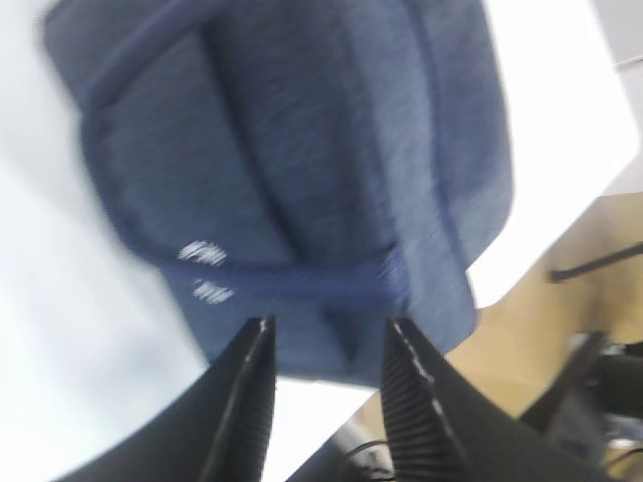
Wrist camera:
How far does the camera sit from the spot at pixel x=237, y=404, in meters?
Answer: 0.080 meters
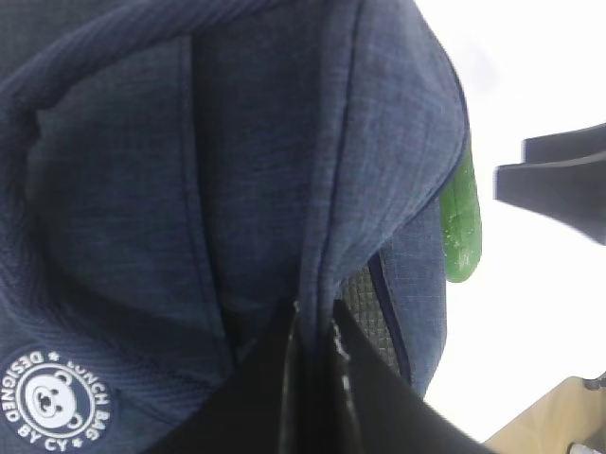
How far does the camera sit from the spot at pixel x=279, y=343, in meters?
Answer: 0.092 meters
